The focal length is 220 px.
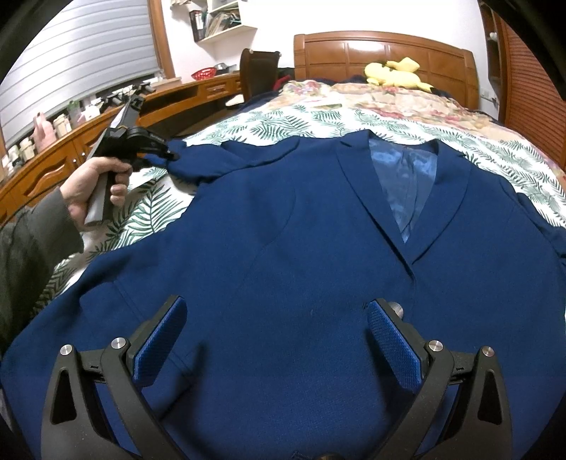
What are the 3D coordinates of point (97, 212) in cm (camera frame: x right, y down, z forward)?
(-23.3, -2.9, 21.0)

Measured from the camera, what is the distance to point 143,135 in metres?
0.245

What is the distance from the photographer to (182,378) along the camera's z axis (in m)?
0.103

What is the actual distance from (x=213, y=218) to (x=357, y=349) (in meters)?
0.180

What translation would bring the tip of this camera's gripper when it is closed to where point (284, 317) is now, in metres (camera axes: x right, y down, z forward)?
(0.004, 0.016, 0.004)

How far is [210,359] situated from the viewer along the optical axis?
113 millimetres

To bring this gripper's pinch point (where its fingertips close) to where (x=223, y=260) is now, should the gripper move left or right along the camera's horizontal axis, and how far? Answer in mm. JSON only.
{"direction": "left", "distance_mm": 46}

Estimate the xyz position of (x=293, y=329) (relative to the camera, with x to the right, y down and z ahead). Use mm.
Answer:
(10, 59, 125)

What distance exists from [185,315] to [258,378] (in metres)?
0.054

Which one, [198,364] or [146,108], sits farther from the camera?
[146,108]

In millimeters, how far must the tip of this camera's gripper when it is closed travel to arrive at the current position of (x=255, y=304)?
24

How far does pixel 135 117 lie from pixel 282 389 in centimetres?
39.2

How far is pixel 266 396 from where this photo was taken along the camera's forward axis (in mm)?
94

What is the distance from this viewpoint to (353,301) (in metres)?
0.135

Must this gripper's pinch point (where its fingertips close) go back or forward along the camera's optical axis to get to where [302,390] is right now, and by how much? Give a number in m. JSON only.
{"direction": "back", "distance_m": 0.035}

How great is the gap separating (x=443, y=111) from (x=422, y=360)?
128.1 centimetres

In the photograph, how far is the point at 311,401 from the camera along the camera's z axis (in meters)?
0.088

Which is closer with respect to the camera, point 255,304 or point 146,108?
point 255,304

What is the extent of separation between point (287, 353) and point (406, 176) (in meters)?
0.271

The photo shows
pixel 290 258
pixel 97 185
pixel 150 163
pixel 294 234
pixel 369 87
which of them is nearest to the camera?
pixel 290 258

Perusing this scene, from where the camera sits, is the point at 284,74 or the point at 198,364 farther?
the point at 284,74

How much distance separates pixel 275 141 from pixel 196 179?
0.225m

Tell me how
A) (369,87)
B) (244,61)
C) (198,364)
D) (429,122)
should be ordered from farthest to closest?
(369,87) > (244,61) > (429,122) > (198,364)

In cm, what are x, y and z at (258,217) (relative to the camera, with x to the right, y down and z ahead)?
(-1.8, -1.8, 21.4)

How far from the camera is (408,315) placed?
0.384ft

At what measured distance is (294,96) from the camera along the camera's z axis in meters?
1.072

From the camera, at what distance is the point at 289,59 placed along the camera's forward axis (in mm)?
1366
